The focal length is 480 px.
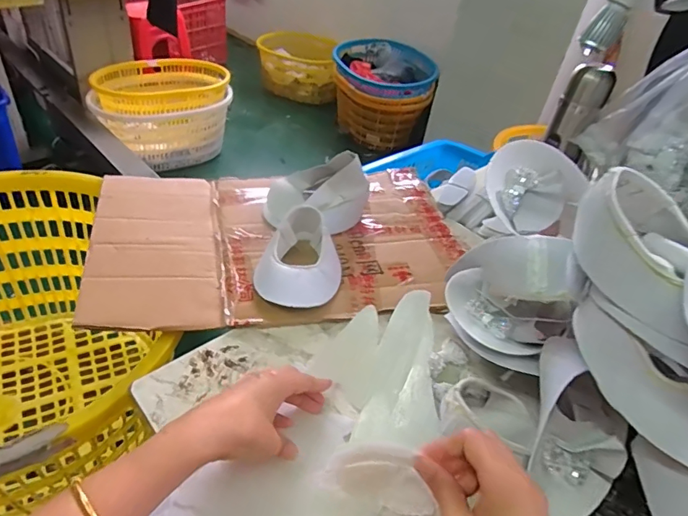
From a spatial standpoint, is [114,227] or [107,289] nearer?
[107,289]

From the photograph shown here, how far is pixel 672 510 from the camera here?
0.369 metres

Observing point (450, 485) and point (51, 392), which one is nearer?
point (450, 485)

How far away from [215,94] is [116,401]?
2.026 metres

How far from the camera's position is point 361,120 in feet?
8.385

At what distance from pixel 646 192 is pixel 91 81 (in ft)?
7.681

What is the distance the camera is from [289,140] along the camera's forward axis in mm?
2644

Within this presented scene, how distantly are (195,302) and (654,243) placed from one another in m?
0.459

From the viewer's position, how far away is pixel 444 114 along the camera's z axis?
2290mm

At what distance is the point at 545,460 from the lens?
0.419 metres

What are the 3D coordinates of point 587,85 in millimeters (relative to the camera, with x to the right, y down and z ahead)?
(362, -258, 751)

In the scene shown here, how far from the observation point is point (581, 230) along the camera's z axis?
0.416 m

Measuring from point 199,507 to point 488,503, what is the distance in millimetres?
236

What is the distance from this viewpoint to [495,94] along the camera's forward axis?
2.222m

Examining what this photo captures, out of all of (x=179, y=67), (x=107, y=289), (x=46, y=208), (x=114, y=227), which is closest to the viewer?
(x=107, y=289)

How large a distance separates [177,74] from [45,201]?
1879mm

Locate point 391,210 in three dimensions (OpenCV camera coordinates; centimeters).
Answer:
(7.3, -7.4, 76.2)

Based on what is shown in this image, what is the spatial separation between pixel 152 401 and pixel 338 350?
197 millimetres

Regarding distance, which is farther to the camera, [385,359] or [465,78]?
[465,78]

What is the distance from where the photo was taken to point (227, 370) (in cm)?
50.9

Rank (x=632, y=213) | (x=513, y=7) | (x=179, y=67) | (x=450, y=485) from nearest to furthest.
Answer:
(x=450, y=485) < (x=632, y=213) < (x=513, y=7) < (x=179, y=67)

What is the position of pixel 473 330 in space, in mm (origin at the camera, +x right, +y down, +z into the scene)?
(131, 75, 504)

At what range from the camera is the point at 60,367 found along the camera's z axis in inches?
31.03
